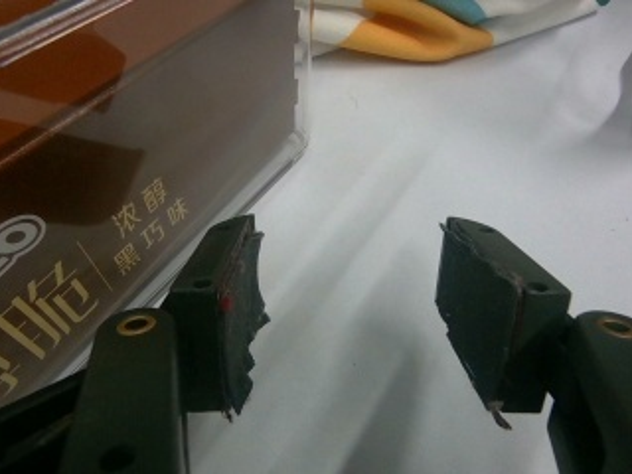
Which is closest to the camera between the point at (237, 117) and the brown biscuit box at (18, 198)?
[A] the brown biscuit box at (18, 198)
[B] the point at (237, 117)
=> [A]
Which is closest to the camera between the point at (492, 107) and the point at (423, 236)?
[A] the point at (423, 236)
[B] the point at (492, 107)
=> [A]
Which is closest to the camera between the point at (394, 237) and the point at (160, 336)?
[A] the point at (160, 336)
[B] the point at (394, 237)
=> [A]
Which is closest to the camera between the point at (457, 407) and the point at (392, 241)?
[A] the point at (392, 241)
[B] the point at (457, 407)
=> [B]
